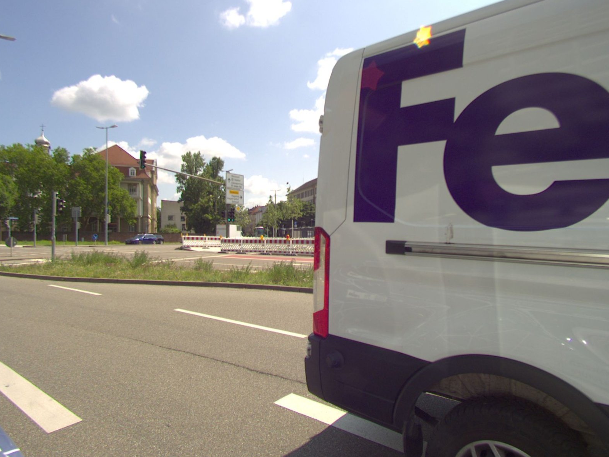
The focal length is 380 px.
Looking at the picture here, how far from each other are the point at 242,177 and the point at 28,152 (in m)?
64.8

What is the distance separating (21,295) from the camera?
876cm

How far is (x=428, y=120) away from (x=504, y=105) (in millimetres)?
327

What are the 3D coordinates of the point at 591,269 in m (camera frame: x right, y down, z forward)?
(1.04, 0.15, 1.45)

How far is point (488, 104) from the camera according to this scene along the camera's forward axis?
5.59 ft

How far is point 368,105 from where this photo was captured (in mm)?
2050

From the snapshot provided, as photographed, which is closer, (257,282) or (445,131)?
(445,131)

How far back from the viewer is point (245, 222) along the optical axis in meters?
45.8

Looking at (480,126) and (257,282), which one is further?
(257,282)

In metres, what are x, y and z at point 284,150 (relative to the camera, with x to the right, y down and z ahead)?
(-0.12, -0.46, 2.32)

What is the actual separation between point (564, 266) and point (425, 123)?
83cm

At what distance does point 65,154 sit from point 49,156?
12.6 feet

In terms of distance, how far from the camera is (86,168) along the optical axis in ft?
240

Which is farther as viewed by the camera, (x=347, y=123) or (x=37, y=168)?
(x=37, y=168)

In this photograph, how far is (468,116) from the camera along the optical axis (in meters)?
1.74

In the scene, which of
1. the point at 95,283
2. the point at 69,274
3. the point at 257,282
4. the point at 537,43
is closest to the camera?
the point at 537,43

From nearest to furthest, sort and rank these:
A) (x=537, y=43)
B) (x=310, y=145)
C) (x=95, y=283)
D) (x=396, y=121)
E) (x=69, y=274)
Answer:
1. (x=537, y=43)
2. (x=396, y=121)
3. (x=310, y=145)
4. (x=95, y=283)
5. (x=69, y=274)

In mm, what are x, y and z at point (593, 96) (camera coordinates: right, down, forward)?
(1067, -473, 1475)

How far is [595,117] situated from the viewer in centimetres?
147

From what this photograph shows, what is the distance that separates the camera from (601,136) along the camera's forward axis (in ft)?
4.73

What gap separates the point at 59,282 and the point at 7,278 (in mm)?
2717

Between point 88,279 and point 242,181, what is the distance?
67.6 feet

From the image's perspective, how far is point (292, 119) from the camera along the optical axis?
7.51 feet
